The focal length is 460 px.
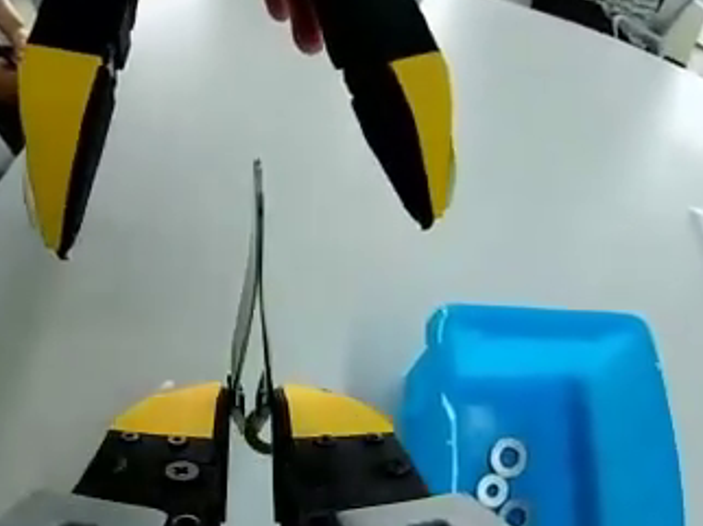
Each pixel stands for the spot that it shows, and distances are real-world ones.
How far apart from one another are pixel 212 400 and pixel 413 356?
0.139 metres

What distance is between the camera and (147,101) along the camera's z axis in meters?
0.301

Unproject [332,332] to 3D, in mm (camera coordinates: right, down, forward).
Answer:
(-8, 34, 223)

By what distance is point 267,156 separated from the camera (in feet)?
0.950

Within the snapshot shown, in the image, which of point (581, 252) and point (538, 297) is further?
point (581, 252)

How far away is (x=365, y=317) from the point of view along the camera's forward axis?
23.2 centimetres

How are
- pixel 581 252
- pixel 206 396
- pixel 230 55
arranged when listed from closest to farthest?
pixel 206 396
pixel 581 252
pixel 230 55

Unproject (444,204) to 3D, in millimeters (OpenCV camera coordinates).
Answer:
(27, -16, 132)

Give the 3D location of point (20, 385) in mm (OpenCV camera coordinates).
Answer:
(-142, 63, 164)

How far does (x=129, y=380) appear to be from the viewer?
7.18 inches

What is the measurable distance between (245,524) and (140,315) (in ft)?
0.359

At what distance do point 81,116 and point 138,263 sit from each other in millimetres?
147

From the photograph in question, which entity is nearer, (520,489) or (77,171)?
(77,171)

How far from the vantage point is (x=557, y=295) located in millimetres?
268

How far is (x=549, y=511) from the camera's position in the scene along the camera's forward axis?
183mm

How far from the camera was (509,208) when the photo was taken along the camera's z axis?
1.008 feet

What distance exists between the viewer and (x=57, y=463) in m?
0.150

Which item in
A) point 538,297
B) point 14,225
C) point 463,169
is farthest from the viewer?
point 463,169

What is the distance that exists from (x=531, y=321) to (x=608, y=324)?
0.157ft

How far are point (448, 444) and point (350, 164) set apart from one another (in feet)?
0.664

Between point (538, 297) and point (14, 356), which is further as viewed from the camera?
point (538, 297)

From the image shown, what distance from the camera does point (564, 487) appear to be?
0.191m

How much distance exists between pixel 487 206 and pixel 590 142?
0.594 ft
